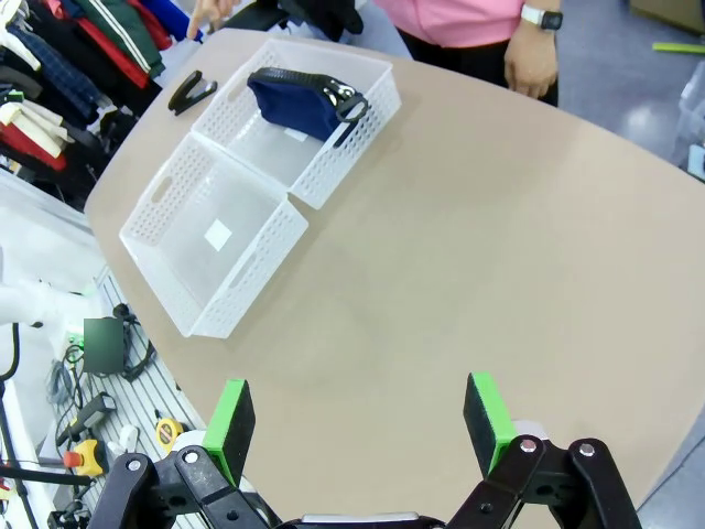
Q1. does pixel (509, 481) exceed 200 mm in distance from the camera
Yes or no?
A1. no

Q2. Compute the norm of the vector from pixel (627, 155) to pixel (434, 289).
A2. Around 278 mm.

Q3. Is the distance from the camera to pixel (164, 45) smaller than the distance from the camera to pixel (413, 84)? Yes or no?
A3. no

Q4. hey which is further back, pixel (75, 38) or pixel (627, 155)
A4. It's pixel (75, 38).

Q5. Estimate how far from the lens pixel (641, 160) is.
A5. It's roughly 360 mm from the lens.

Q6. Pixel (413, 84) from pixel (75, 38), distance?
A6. ~1630 mm

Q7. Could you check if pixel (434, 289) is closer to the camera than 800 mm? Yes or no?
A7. yes

